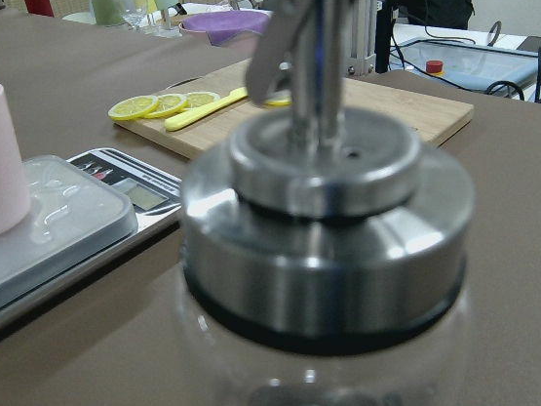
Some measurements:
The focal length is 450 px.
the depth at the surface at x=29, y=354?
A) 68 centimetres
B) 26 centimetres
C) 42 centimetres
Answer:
B
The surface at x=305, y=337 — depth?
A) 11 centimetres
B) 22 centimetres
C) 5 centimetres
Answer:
B
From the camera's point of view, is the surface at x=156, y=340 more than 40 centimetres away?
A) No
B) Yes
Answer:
A
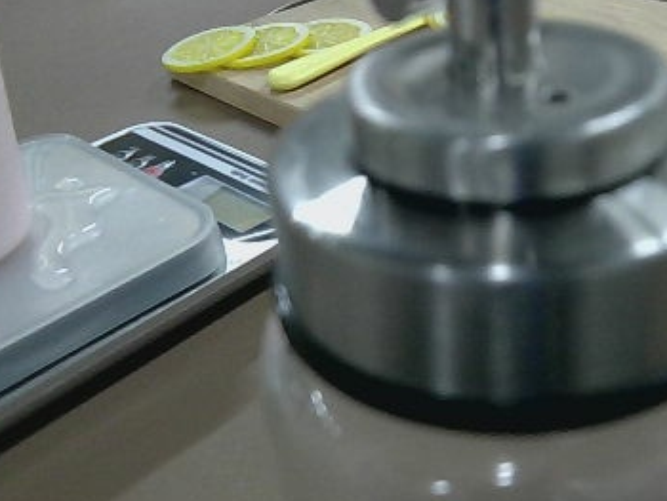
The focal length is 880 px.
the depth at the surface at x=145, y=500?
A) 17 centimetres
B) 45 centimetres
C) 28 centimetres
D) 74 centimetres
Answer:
C
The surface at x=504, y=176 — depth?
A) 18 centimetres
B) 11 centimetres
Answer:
B
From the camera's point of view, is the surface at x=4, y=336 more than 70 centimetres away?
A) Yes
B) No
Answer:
B
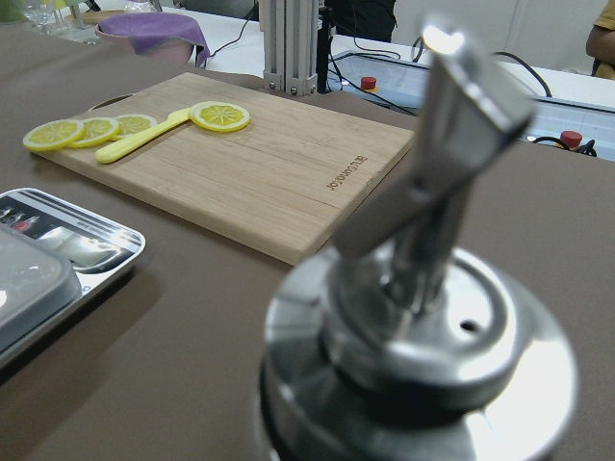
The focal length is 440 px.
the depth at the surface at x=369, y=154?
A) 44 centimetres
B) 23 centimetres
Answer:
A
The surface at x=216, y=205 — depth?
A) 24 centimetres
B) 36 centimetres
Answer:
B
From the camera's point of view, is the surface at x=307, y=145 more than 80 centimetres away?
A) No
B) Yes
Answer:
A
